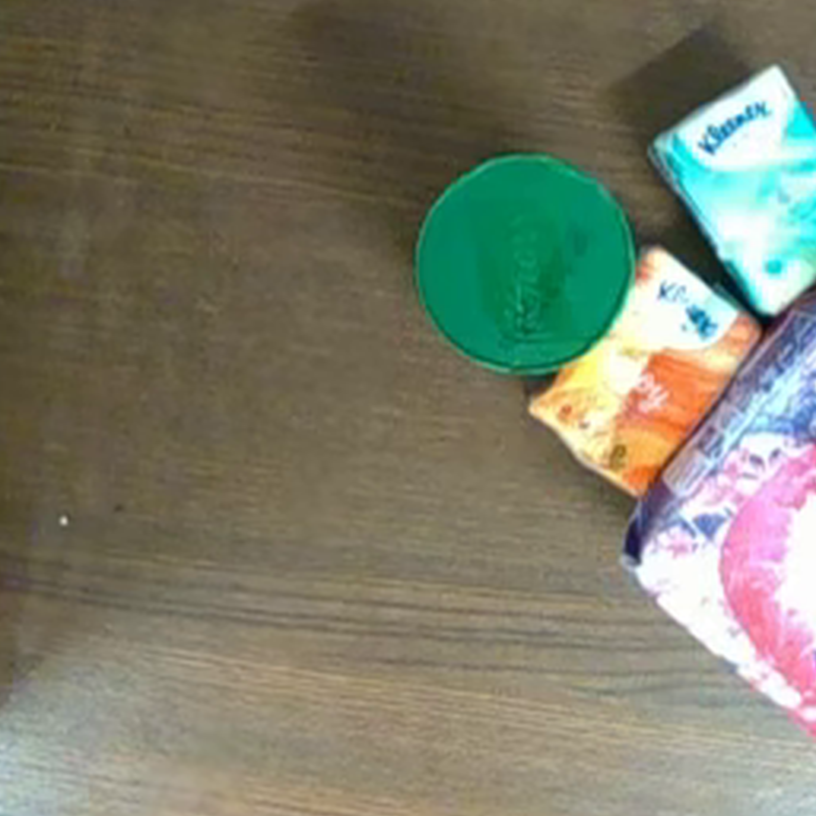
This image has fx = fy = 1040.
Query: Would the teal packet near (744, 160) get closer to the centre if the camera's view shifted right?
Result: yes
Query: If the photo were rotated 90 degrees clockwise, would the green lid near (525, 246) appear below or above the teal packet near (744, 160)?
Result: above
